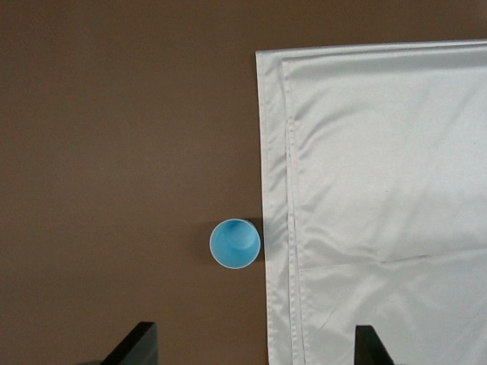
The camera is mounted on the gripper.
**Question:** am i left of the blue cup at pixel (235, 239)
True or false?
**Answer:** false

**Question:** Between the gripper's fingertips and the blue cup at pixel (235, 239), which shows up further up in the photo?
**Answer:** the blue cup at pixel (235, 239)

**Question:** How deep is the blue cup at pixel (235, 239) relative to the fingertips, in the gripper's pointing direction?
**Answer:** approximately 0.428 meters

